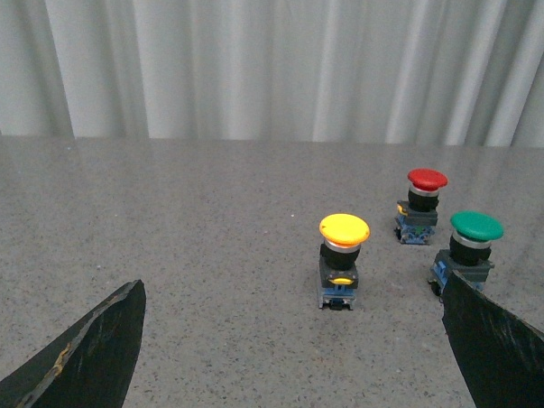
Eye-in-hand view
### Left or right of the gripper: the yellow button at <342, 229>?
right

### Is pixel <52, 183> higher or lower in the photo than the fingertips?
higher

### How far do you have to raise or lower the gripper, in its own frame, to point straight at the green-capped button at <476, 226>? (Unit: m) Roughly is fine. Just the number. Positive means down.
0.08

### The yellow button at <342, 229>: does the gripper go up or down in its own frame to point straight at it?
down

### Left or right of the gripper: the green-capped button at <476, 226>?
right

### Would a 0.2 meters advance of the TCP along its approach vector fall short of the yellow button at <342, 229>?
no

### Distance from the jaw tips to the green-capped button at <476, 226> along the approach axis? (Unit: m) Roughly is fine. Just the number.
0.16

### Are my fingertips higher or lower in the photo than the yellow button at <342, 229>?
lower

